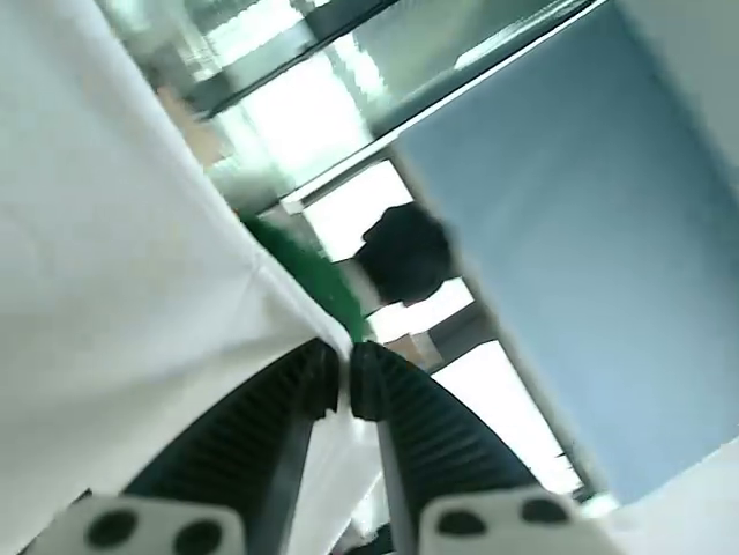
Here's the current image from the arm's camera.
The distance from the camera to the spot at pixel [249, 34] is 213.8 cm.
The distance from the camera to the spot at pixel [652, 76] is 245.4 cm.
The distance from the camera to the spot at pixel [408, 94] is 251.2 cm.
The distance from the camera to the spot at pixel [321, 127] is 252.0 cm.
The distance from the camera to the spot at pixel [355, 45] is 230.4 cm.
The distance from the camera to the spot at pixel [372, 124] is 255.8 cm.
